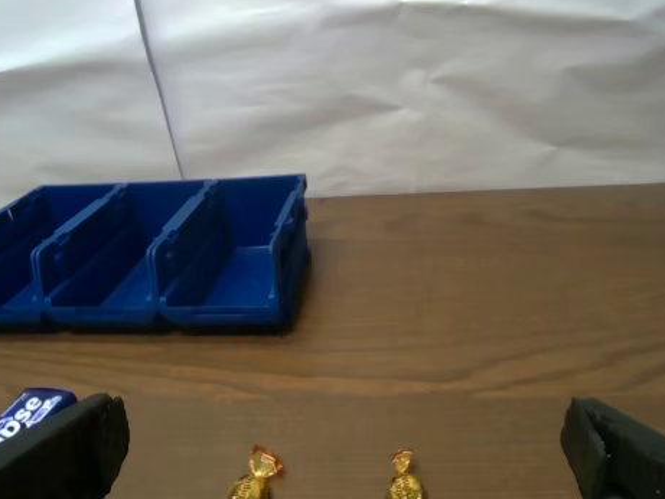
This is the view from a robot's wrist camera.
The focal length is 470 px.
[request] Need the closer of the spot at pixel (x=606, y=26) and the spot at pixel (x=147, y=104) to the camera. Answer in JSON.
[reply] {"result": "spot at pixel (x=606, y=26)"}
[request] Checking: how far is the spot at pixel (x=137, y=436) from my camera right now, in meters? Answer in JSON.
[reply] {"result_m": 0.313}
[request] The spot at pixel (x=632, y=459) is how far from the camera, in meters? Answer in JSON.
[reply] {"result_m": 0.075}
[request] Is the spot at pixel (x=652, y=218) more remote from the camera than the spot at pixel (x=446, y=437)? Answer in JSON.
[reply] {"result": true}
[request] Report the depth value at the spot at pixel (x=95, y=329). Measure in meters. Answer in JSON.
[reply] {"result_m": 0.416}
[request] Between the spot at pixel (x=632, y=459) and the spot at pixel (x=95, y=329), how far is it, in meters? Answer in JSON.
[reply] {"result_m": 0.427}
